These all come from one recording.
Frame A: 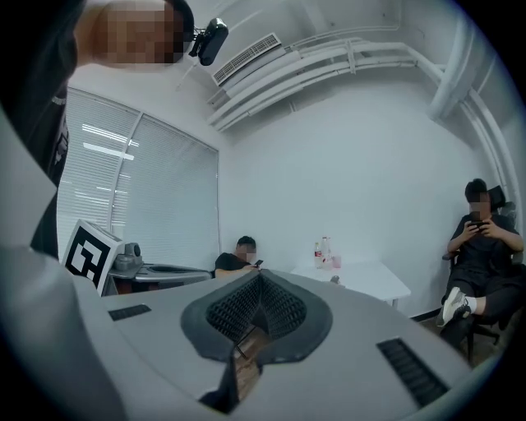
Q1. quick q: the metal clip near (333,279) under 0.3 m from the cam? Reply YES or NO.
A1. NO.

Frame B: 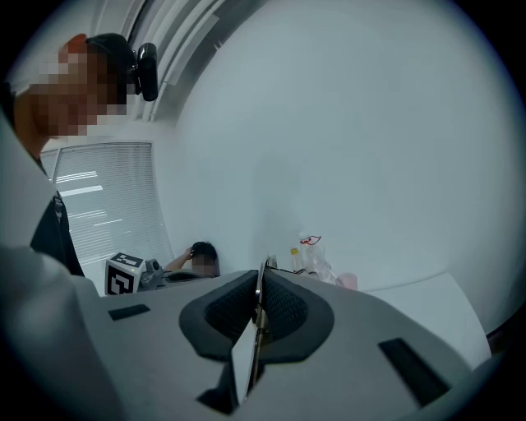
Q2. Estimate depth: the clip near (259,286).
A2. 0.09 m.

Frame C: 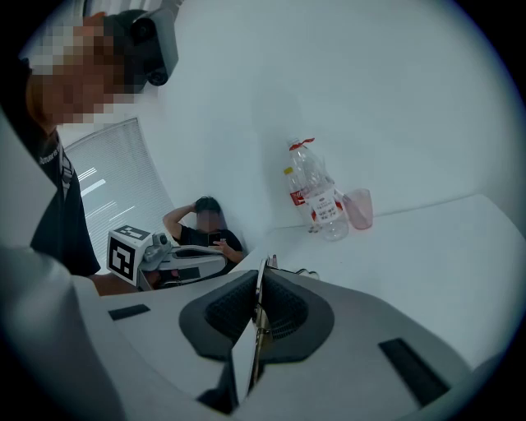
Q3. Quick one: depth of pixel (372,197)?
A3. 0.32 m.

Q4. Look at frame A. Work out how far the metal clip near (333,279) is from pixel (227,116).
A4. 2.22 m.

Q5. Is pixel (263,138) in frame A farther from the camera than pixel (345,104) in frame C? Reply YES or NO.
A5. YES.

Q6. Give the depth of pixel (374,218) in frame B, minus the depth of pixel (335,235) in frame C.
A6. -0.07 m.

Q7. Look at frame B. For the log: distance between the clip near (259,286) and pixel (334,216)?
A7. 0.31 m.

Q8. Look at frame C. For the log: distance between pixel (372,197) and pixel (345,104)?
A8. 0.29 m.

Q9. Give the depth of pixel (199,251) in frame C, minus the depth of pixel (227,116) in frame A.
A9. -1.33 m.

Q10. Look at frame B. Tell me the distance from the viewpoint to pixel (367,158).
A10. 0.24 m.

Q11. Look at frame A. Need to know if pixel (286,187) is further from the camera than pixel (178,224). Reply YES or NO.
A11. YES.

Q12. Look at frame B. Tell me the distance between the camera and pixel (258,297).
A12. 0.09 m.

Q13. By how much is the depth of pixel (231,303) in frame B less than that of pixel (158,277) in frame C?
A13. 0.08 m.

